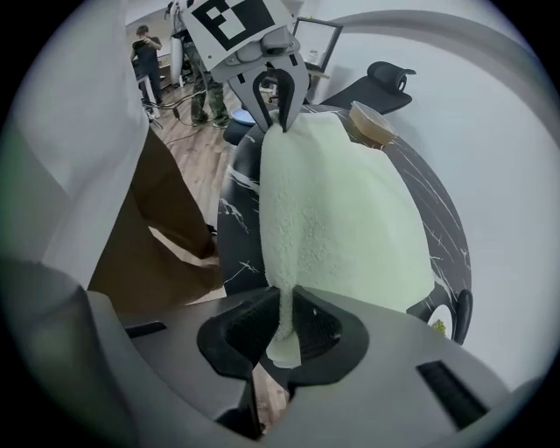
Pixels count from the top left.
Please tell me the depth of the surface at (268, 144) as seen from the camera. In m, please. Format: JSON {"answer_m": 0.148}
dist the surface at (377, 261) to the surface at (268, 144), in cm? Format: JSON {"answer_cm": 19.0}
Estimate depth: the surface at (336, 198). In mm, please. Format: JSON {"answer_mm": 147}
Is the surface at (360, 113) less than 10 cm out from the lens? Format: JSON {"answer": false}
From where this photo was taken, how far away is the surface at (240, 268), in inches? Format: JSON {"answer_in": 4.5}
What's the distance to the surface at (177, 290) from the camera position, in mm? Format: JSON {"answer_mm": 228}
